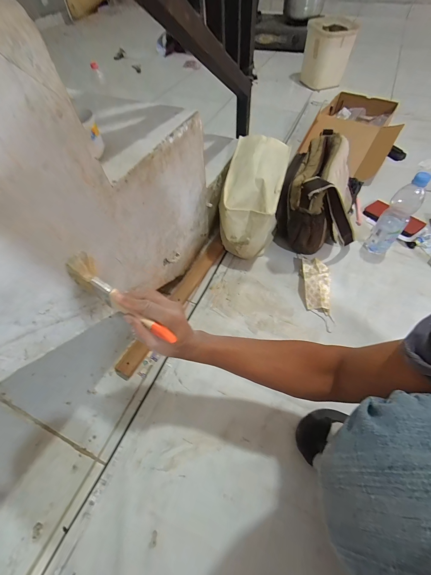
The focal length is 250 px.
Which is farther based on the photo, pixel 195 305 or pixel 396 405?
pixel 195 305

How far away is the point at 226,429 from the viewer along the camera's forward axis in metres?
0.53

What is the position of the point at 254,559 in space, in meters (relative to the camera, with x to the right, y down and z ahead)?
(0.065, 0.454, 0.422)

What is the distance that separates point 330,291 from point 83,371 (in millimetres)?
662

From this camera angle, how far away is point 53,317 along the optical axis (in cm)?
35.2

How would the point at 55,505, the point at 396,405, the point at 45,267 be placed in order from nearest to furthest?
1. the point at 396,405
2. the point at 45,267
3. the point at 55,505

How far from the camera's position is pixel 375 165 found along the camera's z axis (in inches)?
41.89

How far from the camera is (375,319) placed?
2.104 ft

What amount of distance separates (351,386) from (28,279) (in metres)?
0.44

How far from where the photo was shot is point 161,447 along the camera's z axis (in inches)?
20.40

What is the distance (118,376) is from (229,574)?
0.41m

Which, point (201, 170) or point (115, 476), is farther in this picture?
point (201, 170)

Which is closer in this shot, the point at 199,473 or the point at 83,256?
the point at 83,256

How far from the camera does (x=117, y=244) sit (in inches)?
16.75

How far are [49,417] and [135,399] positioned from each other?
186 millimetres

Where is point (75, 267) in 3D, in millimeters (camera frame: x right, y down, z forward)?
(-194, -28, 349)

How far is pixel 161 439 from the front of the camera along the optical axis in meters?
0.53

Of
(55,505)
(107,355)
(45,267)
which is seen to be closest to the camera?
(45,267)

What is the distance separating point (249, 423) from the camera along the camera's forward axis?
1.753 feet

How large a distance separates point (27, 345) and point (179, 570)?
0.44 meters

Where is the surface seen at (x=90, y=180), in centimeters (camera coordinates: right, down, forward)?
(-16.4, -14.0, 33.0)

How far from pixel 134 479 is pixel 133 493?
2.1 centimetres

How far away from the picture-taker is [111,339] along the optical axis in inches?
25.48
